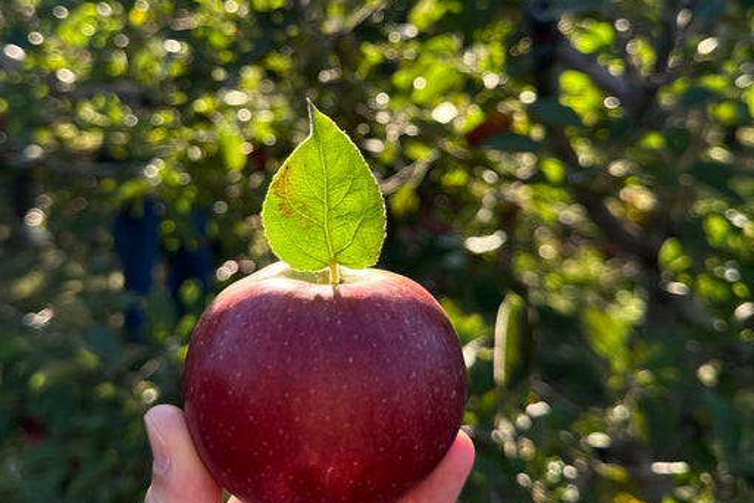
Is the width of the green leaf @ [325, 203] above 5 cm?
Answer:
nope
Determine the length of the green leaf @ [325, 203]. Measure in centimetres. Tell me briefly.
Answer:
I'd say 4.7 cm.
